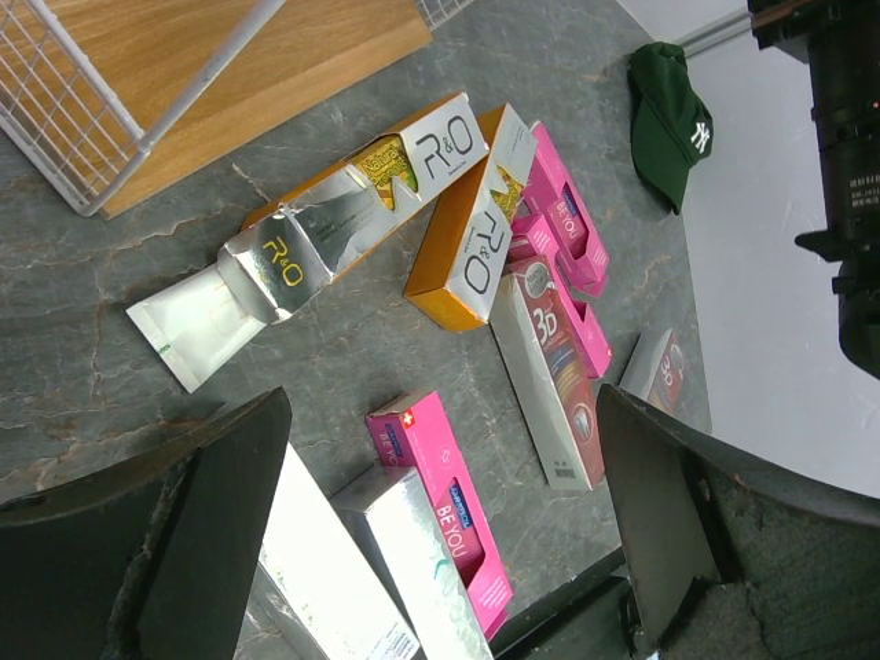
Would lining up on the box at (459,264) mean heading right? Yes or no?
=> yes
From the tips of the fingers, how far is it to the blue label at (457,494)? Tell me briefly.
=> It's 21.6 cm.
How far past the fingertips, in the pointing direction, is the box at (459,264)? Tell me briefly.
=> Around 18.5 cm forward.
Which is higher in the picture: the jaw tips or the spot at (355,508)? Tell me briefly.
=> The jaw tips are higher in the picture.
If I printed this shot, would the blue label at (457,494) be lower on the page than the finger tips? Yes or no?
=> Yes.
